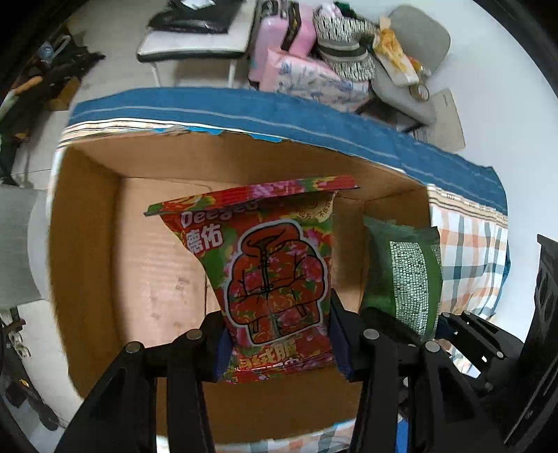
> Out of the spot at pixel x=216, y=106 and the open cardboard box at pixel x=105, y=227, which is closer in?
The open cardboard box at pixel x=105, y=227.
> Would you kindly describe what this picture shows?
A black gripper holds a colourful, shiny packet over an open cardboard box on a table, with another packet at the box's right side and assorted belongings in the background.
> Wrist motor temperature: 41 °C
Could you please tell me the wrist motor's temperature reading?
41 °C
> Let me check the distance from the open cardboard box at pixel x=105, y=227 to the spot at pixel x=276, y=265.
21.2 centimetres.
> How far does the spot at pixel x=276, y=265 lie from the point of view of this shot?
9.4 centimetres.
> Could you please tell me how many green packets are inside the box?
One green packet
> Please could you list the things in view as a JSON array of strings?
["black gripper", "red shiny packet", "green packet", "open cardboard box", "blue cloth", "checked cloth", "pink bag", "grey chair"]
